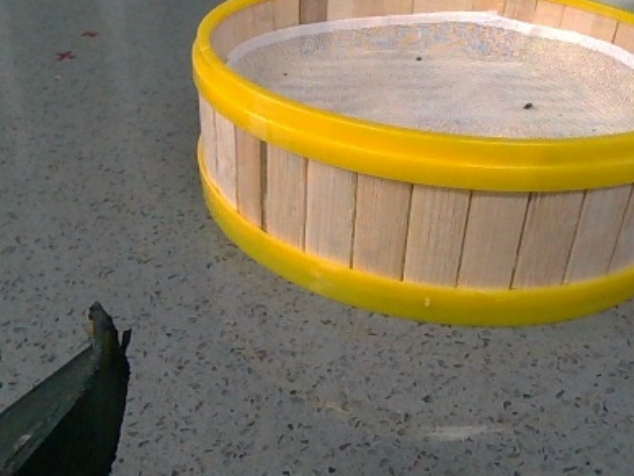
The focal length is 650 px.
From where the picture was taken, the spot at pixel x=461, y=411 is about 18.9 cm away.
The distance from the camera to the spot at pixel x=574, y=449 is 17.8 cm.
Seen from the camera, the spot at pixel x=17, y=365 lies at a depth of 19.8 cm.
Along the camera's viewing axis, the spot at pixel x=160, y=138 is 33.0 cm out.
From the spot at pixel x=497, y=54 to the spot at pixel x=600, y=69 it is 5.7 cm.
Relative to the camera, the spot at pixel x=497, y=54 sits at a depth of 36.1 cm.
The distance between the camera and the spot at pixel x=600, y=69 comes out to 32.8 cm.
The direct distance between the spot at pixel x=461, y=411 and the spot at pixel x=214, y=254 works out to 10.9 cm.
